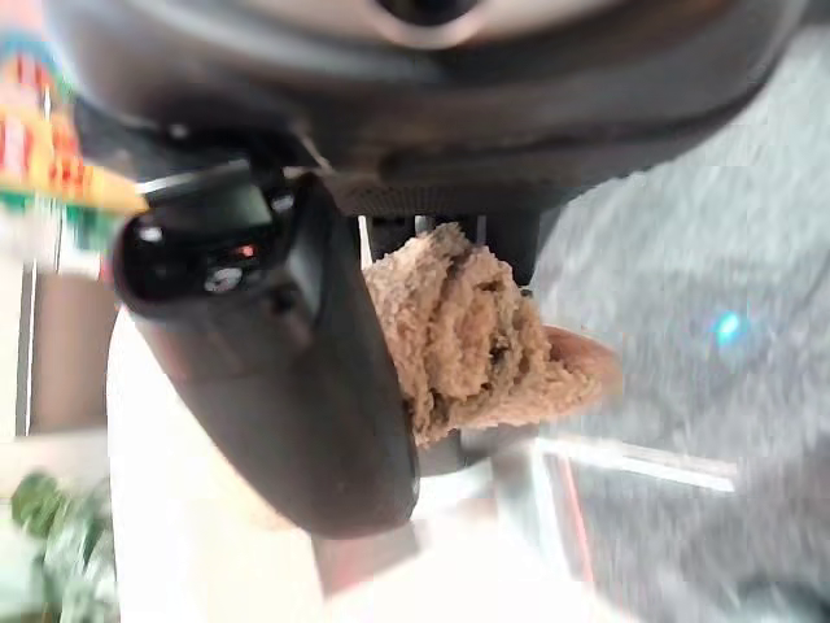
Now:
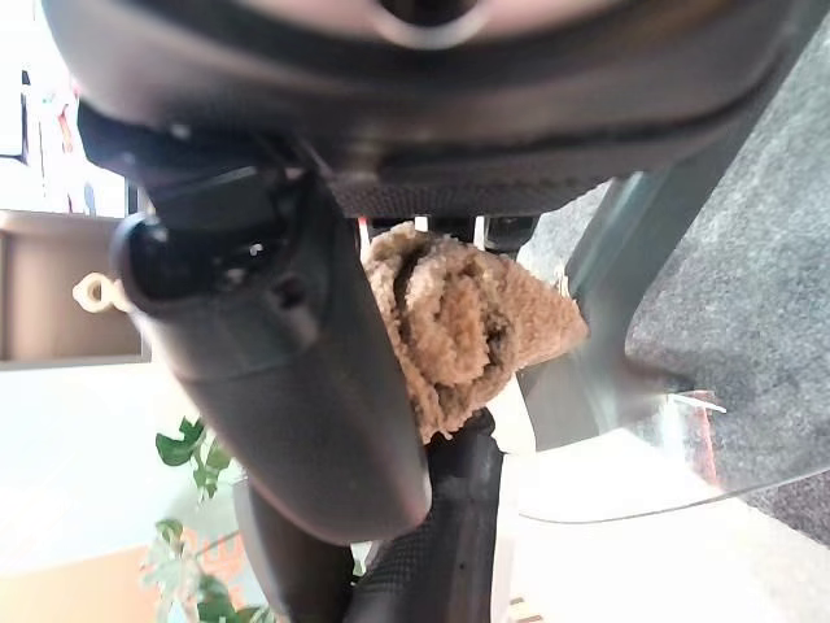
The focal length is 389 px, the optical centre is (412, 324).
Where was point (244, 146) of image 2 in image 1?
on the gripper
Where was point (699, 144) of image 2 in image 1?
on the gripper
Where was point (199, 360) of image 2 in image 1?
on the gripper
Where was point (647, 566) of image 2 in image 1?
out of view
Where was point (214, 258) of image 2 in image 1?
on the gripper
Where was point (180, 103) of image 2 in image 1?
on the gripper
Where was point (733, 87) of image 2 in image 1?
on the gripper
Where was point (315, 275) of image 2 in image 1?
on the gripper
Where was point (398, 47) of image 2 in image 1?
on the gripper
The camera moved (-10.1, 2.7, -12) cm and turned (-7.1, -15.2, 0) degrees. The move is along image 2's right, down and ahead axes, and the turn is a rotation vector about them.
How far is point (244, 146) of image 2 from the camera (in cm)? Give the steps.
Match in image 1: it moves with the camera, so can't triangulate
Depth ≈ 5.3 cm
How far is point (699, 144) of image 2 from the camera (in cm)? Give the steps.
Match in image 1: it moves with the camera, so can't triangulate
Depth ≈ 5.7 cm
